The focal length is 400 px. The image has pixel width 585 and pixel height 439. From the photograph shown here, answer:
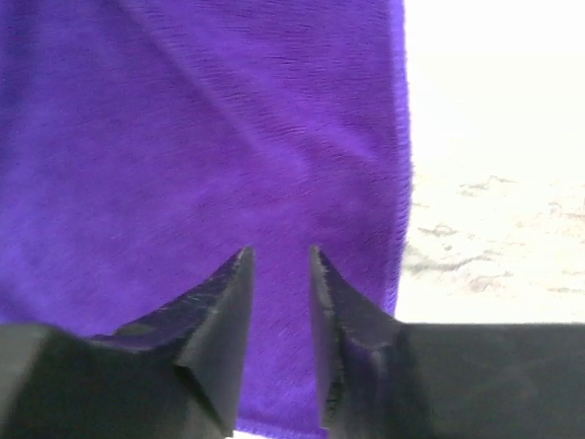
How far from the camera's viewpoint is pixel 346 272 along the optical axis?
201mm

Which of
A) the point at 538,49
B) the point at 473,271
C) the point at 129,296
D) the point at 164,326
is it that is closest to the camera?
the point at 164,326

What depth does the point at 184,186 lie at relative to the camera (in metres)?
0.199

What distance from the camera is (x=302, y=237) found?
19.8 cm

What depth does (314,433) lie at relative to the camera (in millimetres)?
227

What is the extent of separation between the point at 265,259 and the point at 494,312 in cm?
11.7

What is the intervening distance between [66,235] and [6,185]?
0.041 metres

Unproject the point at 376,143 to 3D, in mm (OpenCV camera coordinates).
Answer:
(38, -34, 180)

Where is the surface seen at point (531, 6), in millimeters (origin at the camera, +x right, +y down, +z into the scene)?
(96, -85, 156)

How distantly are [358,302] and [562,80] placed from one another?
14.1 cm

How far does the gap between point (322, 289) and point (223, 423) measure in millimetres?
39

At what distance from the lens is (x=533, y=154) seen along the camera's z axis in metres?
0.173

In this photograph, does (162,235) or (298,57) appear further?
(162,235)

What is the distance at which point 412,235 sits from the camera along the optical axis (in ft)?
0.627

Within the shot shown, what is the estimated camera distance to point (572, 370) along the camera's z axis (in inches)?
1.25

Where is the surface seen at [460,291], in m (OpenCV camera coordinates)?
(0.083, 0.035, 0.196)

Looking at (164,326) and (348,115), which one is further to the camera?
(348,115)

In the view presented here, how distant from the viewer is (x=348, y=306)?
9.0 cm

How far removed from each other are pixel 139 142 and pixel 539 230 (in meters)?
0.195

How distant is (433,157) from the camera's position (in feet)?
0.586

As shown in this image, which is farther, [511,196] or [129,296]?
[129,296]

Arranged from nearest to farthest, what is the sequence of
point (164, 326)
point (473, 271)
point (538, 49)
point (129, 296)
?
point (164, 326)
point (538, 49)
point (473, 271)
point (129, 296)

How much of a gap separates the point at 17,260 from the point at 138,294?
0.241 ft
